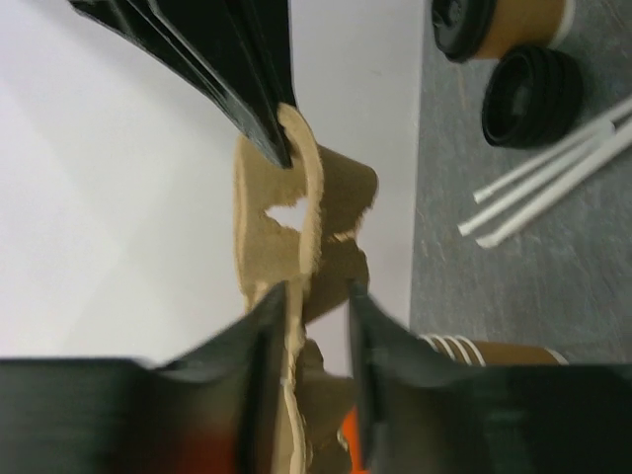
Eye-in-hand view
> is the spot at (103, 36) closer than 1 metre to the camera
Yes.
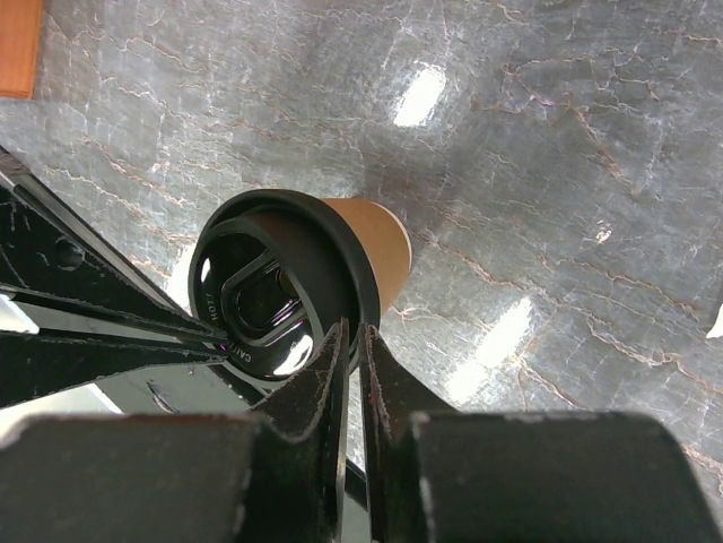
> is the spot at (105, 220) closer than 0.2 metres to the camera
No.
